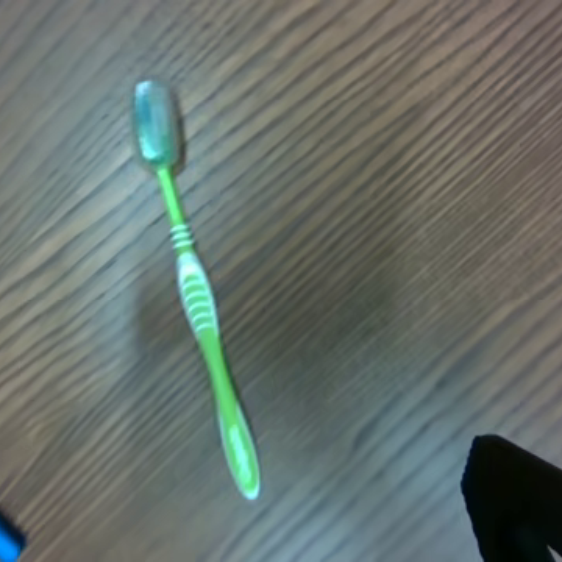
Would the hand remain short of the green toothbrush seen at (x=155, y=122) following a 7.6 cm forward move along its axis? True or false?
Answer:
True.
does the tool need to go right to center on the green toothbrush seen at (x=155, y=122)
True or false?
Answer:
False.
